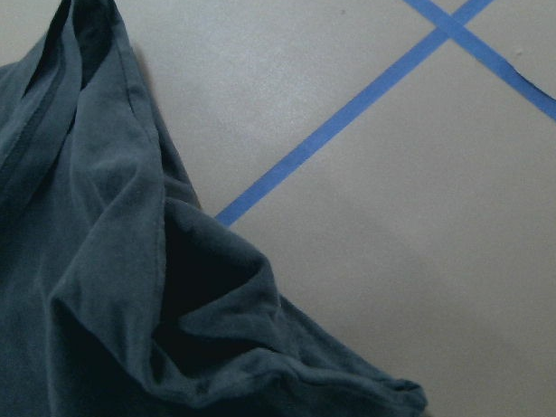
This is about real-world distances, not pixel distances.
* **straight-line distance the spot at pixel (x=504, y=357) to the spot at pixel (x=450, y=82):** 14.1cm.
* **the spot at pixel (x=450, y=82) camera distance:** 22.7cm.
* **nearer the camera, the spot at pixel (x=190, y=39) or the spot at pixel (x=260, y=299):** The spot at pixel (x=260, y=299).
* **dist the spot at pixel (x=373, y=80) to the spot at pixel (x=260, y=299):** 13.9cm.
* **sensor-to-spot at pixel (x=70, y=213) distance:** 22.9cm.
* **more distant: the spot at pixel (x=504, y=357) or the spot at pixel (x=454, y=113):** The spot at pixel (x=454, y=113).
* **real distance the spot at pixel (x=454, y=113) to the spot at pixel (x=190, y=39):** 16.9cm.
